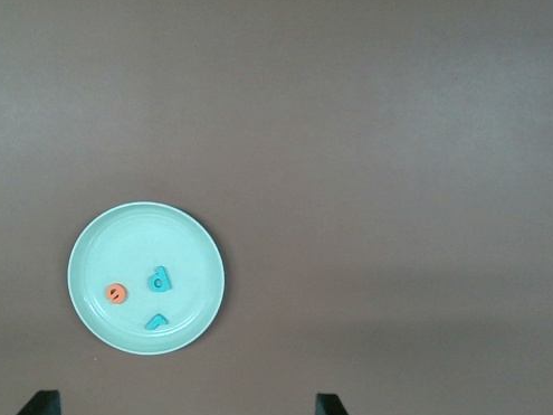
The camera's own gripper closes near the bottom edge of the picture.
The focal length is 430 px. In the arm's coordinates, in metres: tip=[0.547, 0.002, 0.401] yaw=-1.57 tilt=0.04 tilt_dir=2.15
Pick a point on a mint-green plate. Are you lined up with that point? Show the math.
Mint-green plate: pixel (134, 238)
Where the gripper would land: (218, 252)
Error right in the image ≈ -0.108 m
Error up in the image ≈ 0.016 m
Image right, in the arm's axes = (cos(yaw), sin(yaw)) = (cos(-1.57), sin(-1.57)) = (0.001, -1.000)
Image up, in the arm's axes = (-sin(yaw), cos(yaw)) = (1.000, 0.001)
Move = error right · image right + error up · image up = -0.108 · (0.001, -1.000) + 0.016 · (1.000, 0.001) = (0.016, 0.108) m
Target = tip + move = (0.547, 0.002) + (0.016, 0.108) = (0.563, 0.110) m
Length of the move = √(0.016² + 0.108²) = 0.109 m
Lined up (within 0.02 m)? 0.109 ≥ 0.02, so no
